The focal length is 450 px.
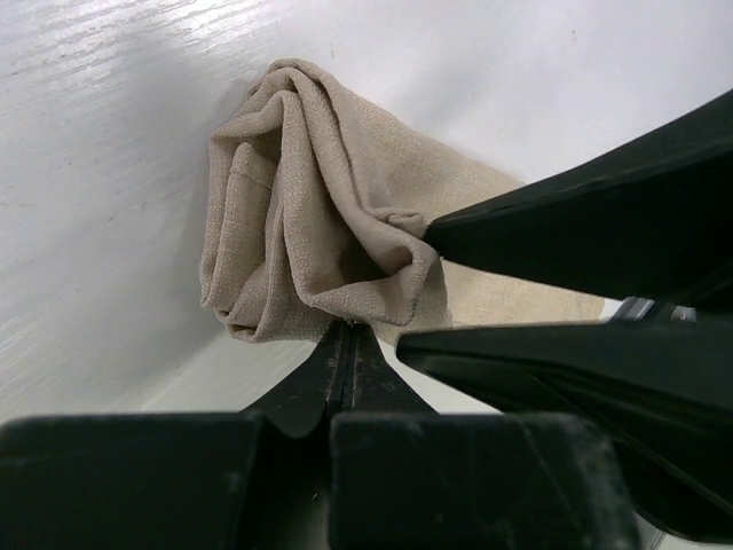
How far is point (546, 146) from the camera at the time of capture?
265mm

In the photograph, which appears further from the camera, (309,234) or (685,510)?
(309,234)

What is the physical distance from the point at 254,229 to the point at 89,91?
5.8cm

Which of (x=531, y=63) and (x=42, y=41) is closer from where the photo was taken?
(x=42, y=41)

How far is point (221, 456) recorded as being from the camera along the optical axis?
0.03m

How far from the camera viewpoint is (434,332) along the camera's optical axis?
0.11 m

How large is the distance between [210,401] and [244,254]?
0.219 ft

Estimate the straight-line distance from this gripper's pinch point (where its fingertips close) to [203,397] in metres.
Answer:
0.07

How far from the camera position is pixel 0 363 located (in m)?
0.13

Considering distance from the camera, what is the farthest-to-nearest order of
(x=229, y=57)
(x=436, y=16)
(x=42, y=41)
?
(x=436, y=16) → (x=229, y=57) → (x=42, y=41)

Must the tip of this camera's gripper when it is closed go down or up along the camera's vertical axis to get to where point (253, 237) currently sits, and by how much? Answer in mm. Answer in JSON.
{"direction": "up", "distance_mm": 30}

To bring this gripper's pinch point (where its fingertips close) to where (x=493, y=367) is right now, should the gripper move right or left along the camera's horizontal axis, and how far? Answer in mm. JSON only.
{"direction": "right", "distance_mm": 32}

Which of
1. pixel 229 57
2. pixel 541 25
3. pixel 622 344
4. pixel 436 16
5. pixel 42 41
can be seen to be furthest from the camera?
pixel 541 25

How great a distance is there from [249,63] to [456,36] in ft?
0.34

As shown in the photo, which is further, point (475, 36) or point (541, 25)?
point (541, 25)

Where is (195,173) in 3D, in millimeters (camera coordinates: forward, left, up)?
(145, 57, 35)

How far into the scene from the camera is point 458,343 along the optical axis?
0.10m

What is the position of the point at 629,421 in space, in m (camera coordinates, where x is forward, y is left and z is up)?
(0.080, -0.047, -0.025)

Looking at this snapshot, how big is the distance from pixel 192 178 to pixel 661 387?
13.7 cm

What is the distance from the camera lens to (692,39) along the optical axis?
0.35 meters

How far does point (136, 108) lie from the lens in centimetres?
13.0

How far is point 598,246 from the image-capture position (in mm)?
116

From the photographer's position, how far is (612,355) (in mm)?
78

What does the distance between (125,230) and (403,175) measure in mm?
106

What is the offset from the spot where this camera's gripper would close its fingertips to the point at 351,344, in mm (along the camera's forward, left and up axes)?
(-29, -1, -1)

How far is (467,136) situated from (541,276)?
0.11 meters

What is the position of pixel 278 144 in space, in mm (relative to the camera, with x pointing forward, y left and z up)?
(139, 28, 42)
